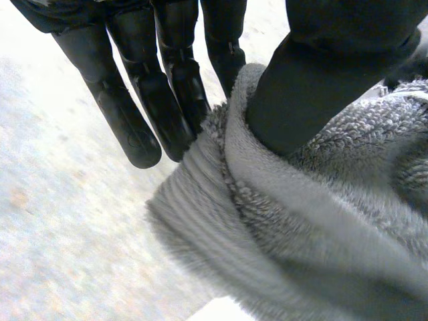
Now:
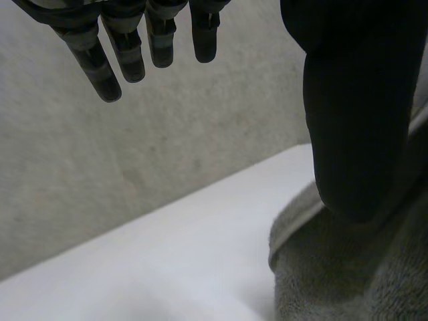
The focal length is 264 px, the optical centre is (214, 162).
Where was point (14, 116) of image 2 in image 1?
[96, 223]
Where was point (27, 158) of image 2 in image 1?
[112, 259]
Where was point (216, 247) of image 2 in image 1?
out of view
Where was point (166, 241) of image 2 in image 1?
out of view
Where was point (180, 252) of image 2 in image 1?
out of view
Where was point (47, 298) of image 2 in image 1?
out of view
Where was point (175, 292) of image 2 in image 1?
out of view
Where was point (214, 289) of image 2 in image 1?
out of view
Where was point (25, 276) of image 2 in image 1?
out of view
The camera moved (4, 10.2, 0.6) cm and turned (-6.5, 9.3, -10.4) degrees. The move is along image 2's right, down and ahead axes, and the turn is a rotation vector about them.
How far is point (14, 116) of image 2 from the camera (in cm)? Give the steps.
In image 1: (96, 223)
Lens distortion: small
With the camera's turn undone = (96, 223) rotated by (6.5, -9.3, 10.4) degrees = (35, 169)
Disparity in y = 169 - 116 = 53 px
Pixels from centre = 169 - 162 = 7 px
Depth = (focal length * move down - pixels from centre * move ahead) / disparity = (264 * 10.2 - 7 * 0.6) / 53 = (2692.8 - 4.2) / 53 = 2688.6 / 53 = 50.7 cm
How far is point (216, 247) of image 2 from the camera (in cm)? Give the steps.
In image 1: out of view, so can't triangulate
Estimated depth: about 41.8 cm
